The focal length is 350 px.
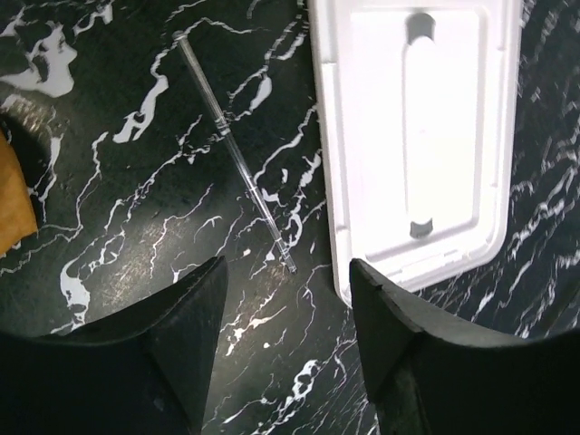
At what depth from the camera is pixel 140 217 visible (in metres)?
0.242

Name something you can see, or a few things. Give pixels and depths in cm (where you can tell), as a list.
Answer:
- white lid [417,136]: 32.3 cm
- long thin clear rod [233,149]

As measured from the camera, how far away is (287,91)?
10.49 inches

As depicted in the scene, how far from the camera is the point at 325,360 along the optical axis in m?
0.345

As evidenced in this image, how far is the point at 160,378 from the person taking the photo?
76 millimetres

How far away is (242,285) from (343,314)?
4.40 inches

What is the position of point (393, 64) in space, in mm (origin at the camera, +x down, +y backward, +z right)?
(-131, -294, 86)

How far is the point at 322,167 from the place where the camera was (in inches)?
11.57

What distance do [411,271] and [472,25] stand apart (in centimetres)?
23.6

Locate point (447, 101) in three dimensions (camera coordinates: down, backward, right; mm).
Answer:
(-112, -327, 146)

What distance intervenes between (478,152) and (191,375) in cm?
35.8

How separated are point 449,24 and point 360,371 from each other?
34.3cm

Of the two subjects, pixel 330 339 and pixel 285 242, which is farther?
pixel 330 339

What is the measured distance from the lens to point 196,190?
25.5 cm

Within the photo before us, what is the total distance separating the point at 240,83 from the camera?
251 millimetres

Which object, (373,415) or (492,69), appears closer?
(373,415)

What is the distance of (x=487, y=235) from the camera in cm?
38.5

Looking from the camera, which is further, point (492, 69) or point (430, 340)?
point (492, 69)
